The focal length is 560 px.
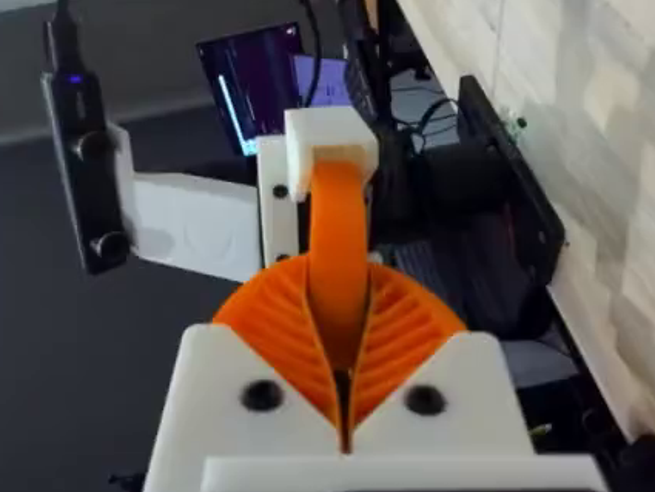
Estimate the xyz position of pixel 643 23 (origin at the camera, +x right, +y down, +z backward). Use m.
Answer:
(0.147, -0.104, -0.261)

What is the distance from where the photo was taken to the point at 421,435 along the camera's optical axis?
123 millimetres

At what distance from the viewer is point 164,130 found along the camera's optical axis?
11.969 feet

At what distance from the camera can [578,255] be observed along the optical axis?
37.3 cm

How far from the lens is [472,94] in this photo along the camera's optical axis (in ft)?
1.637

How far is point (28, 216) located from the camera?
3.178m

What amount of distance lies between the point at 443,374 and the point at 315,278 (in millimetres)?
54

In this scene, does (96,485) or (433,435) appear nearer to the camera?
(433,435)

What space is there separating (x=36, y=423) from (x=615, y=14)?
279.1 cm

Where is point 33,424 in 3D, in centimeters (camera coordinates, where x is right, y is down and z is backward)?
(-130.0, 79.1, -249.8)

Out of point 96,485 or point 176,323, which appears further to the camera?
point 176,323

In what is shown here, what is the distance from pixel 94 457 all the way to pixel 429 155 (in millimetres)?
2409

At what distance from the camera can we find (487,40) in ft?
1.496

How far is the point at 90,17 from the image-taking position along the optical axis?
3566 mm

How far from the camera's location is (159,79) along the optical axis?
3685 millimetres

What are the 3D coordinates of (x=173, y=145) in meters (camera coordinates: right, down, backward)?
(-0.974, -0.634, -3.563)

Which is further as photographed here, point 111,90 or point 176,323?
point 111,90

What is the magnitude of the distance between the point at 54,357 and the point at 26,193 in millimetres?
1126

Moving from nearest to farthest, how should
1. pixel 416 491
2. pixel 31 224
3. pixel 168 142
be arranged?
pixel 416 491 → pixel 31 224 → pixel 168 142

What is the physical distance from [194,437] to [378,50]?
90.8 centimetres

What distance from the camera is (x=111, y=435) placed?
95.60 inches

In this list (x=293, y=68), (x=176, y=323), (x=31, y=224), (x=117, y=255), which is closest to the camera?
(x=117, y=255)

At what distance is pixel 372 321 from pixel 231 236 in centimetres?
17.1
